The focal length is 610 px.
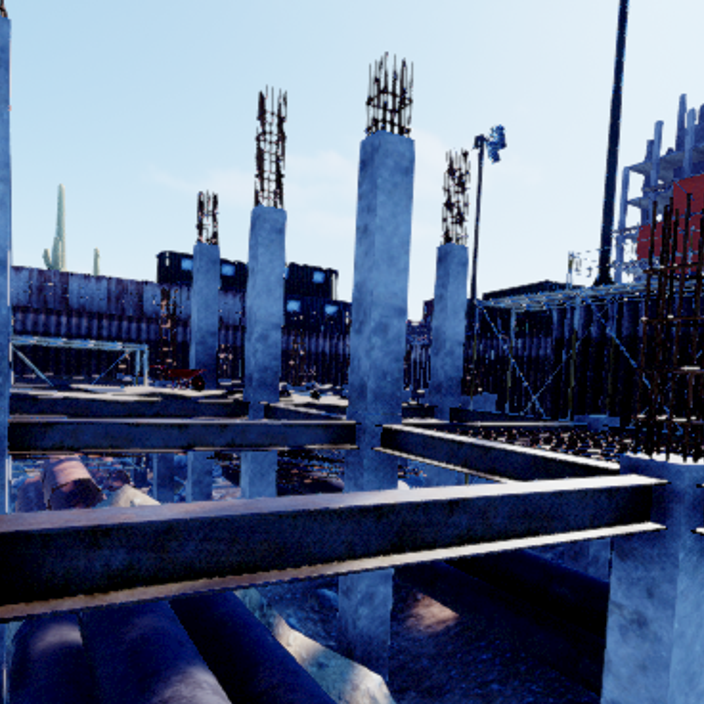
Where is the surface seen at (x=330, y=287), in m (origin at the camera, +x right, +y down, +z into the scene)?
(-1.50, -4.57, 47.07)

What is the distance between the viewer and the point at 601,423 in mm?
11163

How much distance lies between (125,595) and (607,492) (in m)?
3.37

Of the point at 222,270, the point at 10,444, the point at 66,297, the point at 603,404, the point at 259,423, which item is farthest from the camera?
the point at 222,270

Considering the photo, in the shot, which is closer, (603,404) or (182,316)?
(603,404)

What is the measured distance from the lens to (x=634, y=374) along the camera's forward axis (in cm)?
1573

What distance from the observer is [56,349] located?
34.2m

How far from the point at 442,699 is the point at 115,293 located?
33.4 meters

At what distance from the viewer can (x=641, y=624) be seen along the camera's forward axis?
4586 millimetres

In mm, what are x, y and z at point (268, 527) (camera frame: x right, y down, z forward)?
(-429, 927, 3159)

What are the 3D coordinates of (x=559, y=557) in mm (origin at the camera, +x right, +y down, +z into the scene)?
(4932, 4891, 13736)

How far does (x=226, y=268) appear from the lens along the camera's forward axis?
4600cm

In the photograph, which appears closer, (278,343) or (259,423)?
(259,423)

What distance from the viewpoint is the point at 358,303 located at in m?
9.24

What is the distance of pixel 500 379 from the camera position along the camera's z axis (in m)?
31.9

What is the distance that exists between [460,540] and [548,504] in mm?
782

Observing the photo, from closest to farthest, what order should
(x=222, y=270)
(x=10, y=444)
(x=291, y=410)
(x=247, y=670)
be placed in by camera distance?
(x=247, y=670) < (x=10, y=444) < (x=291, y=410) < (x=222, y=270)

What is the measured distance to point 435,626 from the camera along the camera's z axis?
11961mm

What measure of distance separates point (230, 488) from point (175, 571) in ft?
75.1

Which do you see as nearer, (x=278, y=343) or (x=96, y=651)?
(x=96, y=651)

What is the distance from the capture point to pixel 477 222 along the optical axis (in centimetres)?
3590

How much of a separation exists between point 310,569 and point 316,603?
11398 millimetres

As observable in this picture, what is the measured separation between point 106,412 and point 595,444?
9046 mm
